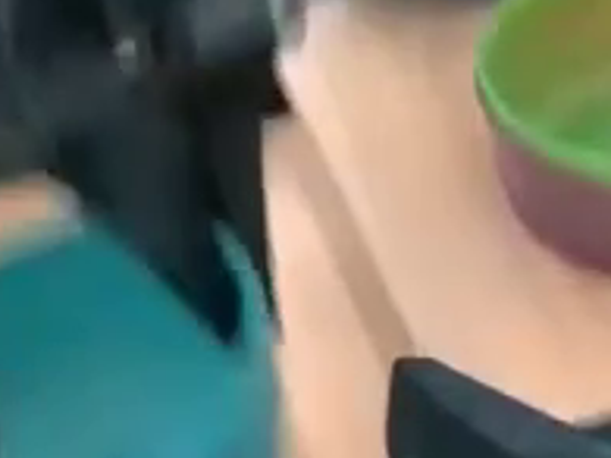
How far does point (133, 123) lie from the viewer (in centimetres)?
22.6

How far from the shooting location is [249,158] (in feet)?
0.803

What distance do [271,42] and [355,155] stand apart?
0.460 feet

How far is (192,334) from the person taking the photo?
9.94 inches

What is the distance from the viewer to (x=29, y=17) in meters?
0.216

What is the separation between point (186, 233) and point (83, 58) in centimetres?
4.7

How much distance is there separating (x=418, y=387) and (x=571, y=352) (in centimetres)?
20.9

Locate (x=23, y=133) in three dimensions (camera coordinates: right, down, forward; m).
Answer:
(-0.062, -0.021, 0.218)

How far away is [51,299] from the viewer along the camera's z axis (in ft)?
0.841

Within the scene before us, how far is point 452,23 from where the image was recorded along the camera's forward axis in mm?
429

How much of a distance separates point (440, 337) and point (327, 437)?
17.0 centimetres

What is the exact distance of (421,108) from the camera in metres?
0.392

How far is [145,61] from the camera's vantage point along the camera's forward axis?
22.7 cm

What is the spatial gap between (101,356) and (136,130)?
64 millimetres

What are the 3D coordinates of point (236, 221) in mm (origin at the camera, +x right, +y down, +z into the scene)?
(-17, -2, 246)

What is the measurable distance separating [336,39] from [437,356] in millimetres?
174

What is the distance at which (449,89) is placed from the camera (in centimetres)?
39.8

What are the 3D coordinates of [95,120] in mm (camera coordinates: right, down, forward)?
(-47, -24, 222)
